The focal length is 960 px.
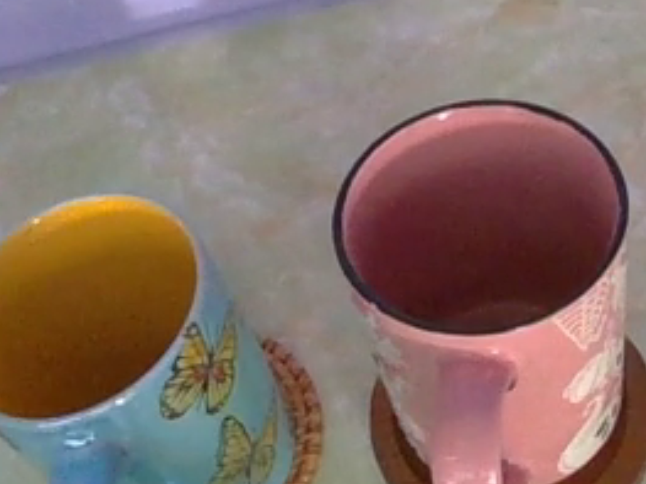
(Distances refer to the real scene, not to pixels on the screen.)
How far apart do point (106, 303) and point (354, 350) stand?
112 millimetres

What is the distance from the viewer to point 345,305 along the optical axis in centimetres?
42.3

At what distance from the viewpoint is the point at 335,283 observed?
0.43 metres

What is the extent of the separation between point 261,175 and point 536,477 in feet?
0.72

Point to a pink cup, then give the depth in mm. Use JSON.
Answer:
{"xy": [485, 276], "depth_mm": 361}

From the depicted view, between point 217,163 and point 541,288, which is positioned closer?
point 541,288

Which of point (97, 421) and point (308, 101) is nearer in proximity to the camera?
point (97, 421)

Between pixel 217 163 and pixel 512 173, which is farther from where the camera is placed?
pixel 217 163

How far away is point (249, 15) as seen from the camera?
22.24 inches

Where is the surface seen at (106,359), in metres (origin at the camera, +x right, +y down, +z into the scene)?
(-0.078, 0.043, 0.357)

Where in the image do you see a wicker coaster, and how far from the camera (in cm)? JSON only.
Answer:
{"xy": [305, 426], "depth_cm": 38.6}

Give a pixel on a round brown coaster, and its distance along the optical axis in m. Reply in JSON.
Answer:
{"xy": [610, 458], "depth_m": 0.341}

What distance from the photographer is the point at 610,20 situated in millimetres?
493

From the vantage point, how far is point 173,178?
0.49 metres

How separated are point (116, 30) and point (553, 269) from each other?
361 millimetres

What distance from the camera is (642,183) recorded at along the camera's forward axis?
426 mm

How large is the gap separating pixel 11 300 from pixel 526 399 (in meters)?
0.17

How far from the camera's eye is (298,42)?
21.12 inches

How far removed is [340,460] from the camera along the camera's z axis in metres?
0.38

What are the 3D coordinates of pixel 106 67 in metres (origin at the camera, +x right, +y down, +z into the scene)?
(-0.123, -0.100, 0.562)

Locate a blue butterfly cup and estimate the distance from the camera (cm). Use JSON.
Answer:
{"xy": [94, 362], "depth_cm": 35.5}
